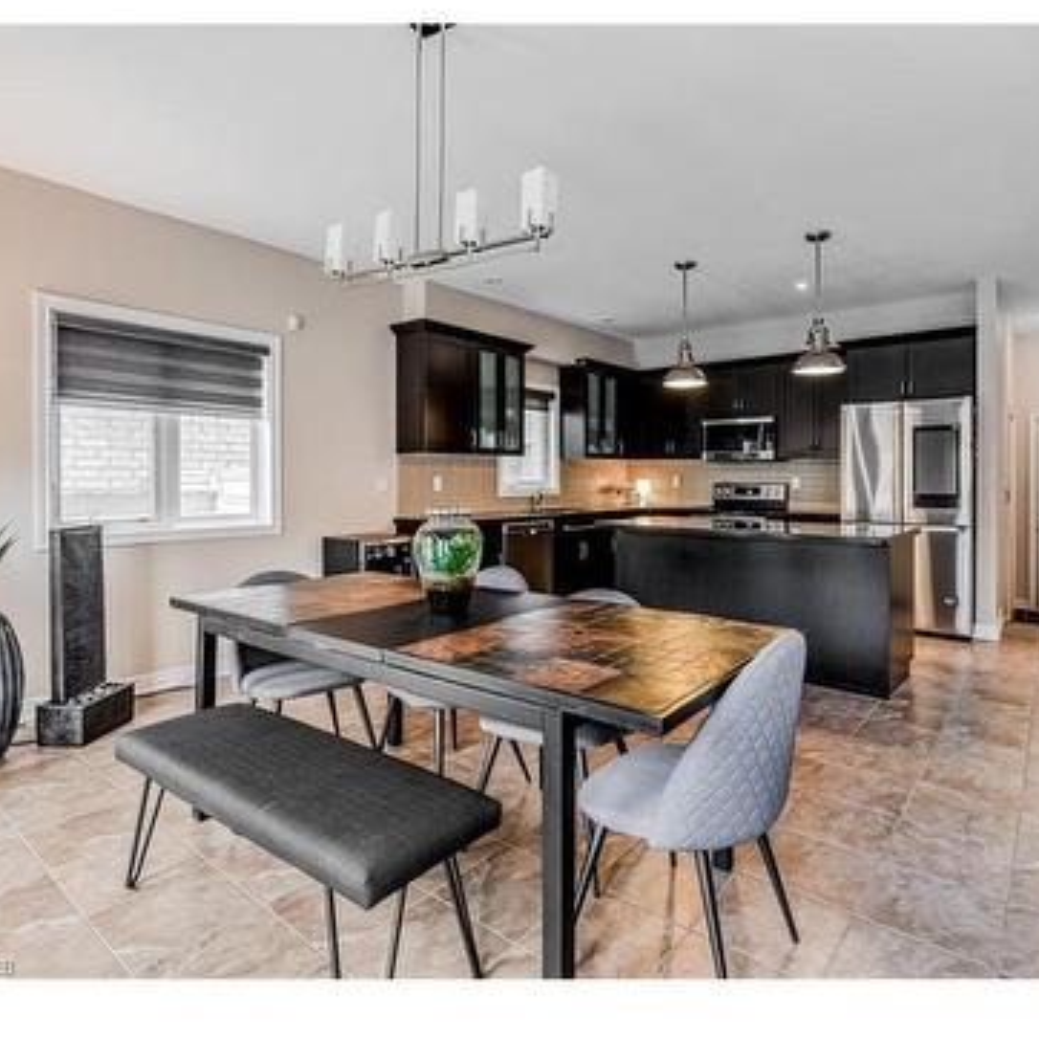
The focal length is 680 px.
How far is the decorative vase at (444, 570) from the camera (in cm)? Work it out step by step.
Endpoints: (450, 510), (443, 614)
Real span: about 35.4 cm
Span in pixels = sqrt((450 - 443)^2 + (614 - 510)^2) = 104 px
Distance from the camera = focal length * real span / span in pixels = 680 * 35.4 / 104 = 231.5 cm
